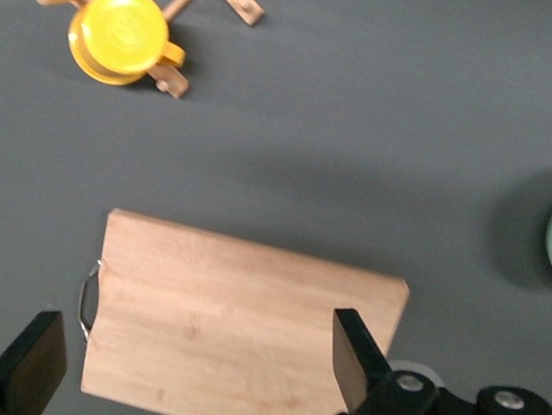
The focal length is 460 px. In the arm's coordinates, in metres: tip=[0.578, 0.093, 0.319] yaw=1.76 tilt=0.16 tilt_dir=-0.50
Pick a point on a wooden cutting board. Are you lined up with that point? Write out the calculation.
Wooden cutting board: pixel (239, 328)
Going straight down, the gripper lands at: (250, 159)
Gap right in the image: about -0.015 m
Gap up in the image: about -0.192 m
Image right, in the arm's axes = (cos(yaw), sin(yaw)) = (cos(1.76), sin(1.76)) = (-0.188, 0.982)
Image up, in the arm's axes = (-sin(yaw), cos(yaw)) = (-0.982, -0.188)
Move = gap right * image right + gap up * image up = -0.015 * (-0.188, 0.982) + (-0.192) * (-0.982, -0.188) = (0.191, 0.021) m
Target = tip + move = (0.578, 0.093) + (0.191, 0.021) = (0.769, 0.114) m
Length of the move = sqrt(0.191^2 + 0.021^2) = 0.192 m
Lined up (within 0.02 m)? 0.192 >= 0.02, so no
